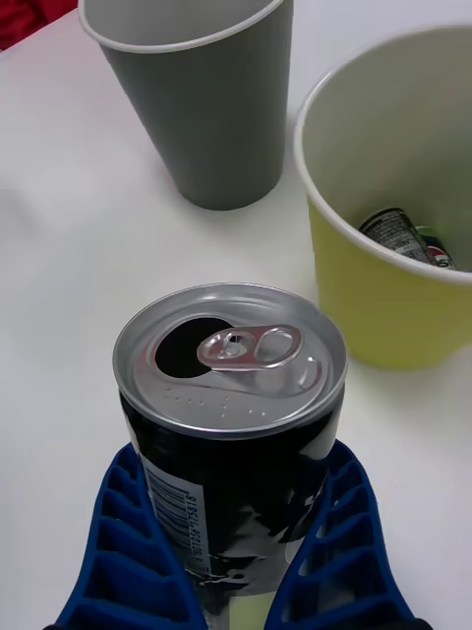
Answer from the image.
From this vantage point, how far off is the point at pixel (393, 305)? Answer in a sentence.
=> The depth is 245 mm.
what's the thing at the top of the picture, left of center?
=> a gray bin
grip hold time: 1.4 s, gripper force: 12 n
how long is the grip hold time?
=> the grip hold time is 1.4 s.
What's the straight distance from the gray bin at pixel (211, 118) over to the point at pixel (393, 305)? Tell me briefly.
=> Estimated: 257 mm.
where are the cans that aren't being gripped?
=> they're lying inside the yellow bin.
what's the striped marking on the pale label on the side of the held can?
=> a barcode
